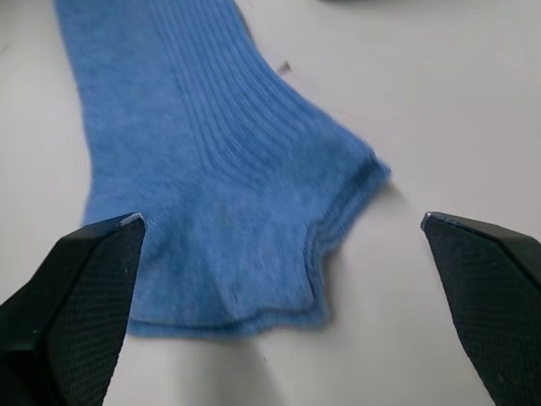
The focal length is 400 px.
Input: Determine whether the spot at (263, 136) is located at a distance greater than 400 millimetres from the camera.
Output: no
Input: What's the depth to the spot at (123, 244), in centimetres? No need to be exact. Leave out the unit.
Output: 9
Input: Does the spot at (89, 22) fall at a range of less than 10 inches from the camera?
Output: yes
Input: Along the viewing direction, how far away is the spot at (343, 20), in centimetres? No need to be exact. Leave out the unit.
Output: 17
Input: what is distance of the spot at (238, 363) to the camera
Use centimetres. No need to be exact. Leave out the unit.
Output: 12
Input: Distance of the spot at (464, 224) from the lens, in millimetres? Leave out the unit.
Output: 87
